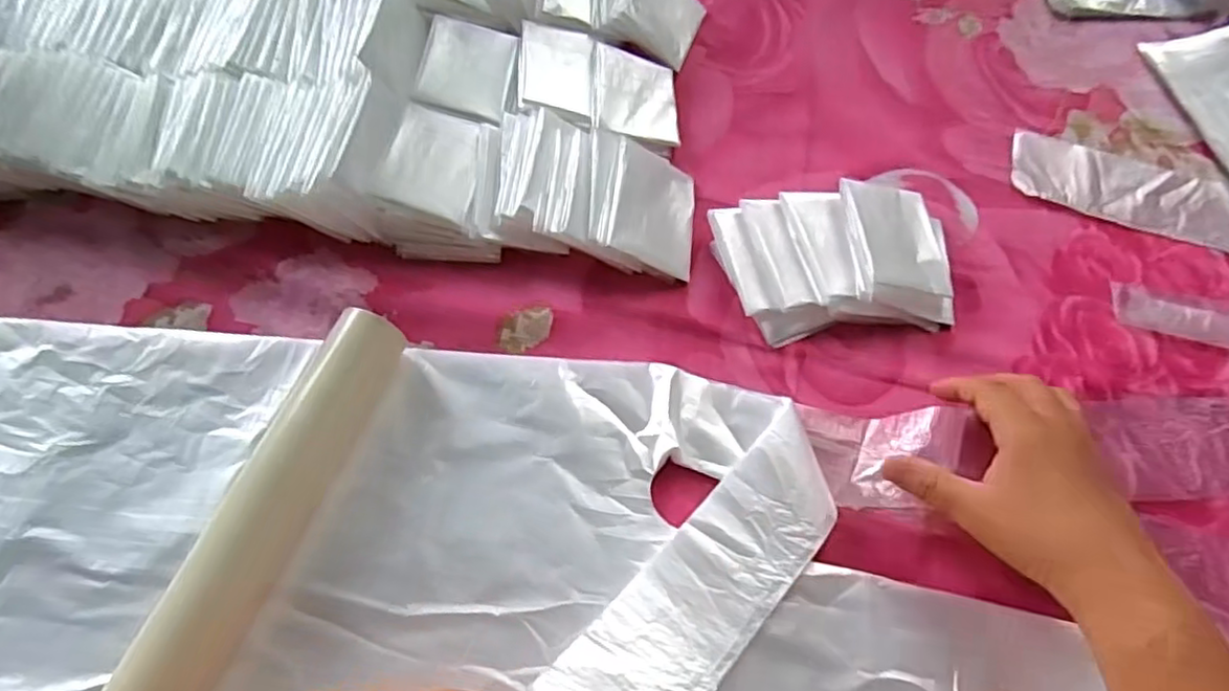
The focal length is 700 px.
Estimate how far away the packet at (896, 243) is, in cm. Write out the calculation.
Endpoints: (840, 179), (952, 324)
Real span ≈ 11.8 cm
Apparent span = √((952 − 840)² + (324 − 179)²) = 183 px
Depth = focal length × real span ÷ apparent span = 700 × 11.8 ÷ 183 = 45.1 cm
